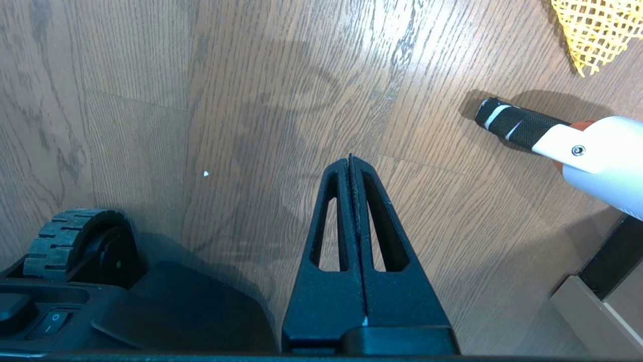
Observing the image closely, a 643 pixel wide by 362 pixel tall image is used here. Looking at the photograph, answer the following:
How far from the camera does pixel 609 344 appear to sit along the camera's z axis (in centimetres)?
45.1

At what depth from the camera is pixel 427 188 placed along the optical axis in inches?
17.70

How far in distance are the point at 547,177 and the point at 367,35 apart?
314 mm

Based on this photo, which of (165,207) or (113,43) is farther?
(165,207)

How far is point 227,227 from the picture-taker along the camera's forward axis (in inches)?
19.29

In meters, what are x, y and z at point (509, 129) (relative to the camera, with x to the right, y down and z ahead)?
(0.191, -0.054, 0.324)

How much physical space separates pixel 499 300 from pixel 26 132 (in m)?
0.76

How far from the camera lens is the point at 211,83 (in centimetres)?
39.2

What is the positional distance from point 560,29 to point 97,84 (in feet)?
1.81

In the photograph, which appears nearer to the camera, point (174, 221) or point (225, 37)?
point (225, 37)

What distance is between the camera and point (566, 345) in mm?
582

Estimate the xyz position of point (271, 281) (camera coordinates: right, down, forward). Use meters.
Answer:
(-0.085, 0.166, 0.536)

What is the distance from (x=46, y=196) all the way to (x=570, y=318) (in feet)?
2.74

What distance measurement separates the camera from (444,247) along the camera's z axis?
49.4 centimetres

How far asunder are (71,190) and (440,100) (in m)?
0.53

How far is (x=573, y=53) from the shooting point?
1.198 feet

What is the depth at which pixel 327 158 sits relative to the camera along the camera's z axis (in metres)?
0.43

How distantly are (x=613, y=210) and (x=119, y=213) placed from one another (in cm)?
72.6

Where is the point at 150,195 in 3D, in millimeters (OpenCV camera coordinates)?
(-251, 19, 469)

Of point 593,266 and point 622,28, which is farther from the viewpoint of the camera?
point 593,266

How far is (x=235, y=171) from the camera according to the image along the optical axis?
44.6 cm
